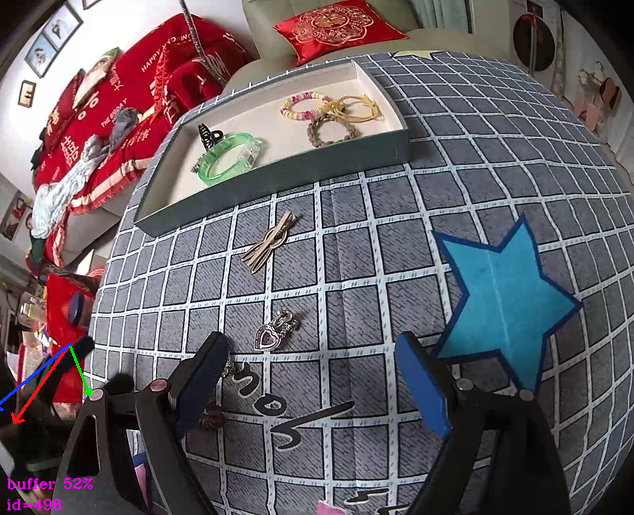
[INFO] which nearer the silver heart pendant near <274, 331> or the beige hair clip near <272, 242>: silver heart pendant
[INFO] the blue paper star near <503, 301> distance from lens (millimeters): 119
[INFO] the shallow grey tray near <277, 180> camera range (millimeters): 196
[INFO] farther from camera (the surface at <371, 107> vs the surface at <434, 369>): surface at <371, 107>
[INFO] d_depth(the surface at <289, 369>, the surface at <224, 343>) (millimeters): 40
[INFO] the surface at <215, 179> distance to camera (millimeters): 226
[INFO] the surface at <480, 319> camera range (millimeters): 121
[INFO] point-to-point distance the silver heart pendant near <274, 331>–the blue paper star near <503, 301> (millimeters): 153
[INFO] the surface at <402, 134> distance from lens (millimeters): 155
